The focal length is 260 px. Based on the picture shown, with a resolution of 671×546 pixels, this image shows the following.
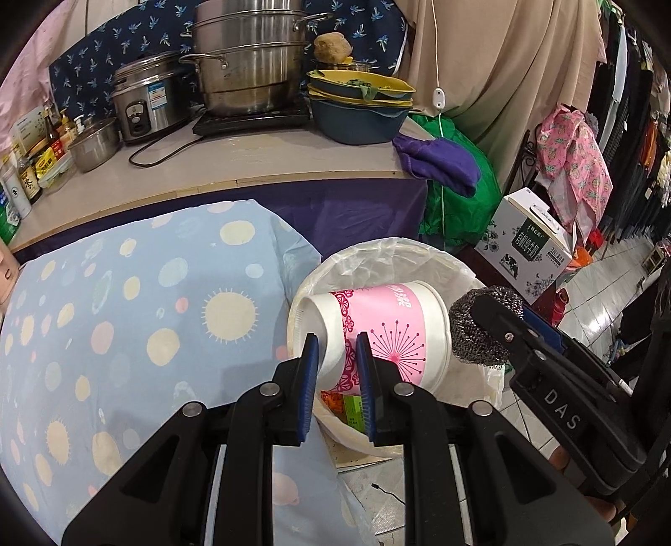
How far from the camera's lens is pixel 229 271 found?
31.2 centimetres

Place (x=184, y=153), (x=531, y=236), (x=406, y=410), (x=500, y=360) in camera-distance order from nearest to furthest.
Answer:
(x=406, y=410)
(x=500, y=360)
(x=184, y=153)
(x=531, y=236)

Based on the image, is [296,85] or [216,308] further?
[296,85]

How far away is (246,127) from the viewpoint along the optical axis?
50.3cm

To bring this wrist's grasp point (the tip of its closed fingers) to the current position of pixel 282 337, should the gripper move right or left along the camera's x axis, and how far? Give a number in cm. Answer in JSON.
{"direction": "left", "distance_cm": 5.9}

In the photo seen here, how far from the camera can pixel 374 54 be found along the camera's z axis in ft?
1.967

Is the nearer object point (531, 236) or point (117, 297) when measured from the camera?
point (117, 297)

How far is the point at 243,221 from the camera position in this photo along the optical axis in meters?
0.375

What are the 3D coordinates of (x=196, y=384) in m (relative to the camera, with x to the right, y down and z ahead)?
(-0.144, 0.116, 0.220)

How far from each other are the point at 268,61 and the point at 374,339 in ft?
1.919

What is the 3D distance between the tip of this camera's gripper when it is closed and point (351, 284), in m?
0.214

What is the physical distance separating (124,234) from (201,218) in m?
0.153

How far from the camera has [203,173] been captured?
404mm

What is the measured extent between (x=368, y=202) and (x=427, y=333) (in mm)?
523

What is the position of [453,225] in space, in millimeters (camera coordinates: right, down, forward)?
(344, -137, 691)

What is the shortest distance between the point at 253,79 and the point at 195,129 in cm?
17.2

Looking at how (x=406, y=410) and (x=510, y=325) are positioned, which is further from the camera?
(x=510, y=325)

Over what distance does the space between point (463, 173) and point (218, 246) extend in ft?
1.466

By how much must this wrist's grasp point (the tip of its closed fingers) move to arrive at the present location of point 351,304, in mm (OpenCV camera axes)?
(8, -18, 3)

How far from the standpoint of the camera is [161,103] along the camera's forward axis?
0.467 meters

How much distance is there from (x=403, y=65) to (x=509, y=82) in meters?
0.403

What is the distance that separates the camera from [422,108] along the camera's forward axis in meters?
0.743

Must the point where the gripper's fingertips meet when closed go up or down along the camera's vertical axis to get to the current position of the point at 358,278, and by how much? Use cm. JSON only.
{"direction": "up", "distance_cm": 2.7}

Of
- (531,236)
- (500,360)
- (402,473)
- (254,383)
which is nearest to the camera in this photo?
(500,360)

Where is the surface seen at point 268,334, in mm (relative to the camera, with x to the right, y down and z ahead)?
(-74, 68, 270)

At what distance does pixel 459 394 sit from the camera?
0.276 m

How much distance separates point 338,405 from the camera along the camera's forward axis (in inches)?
15.20
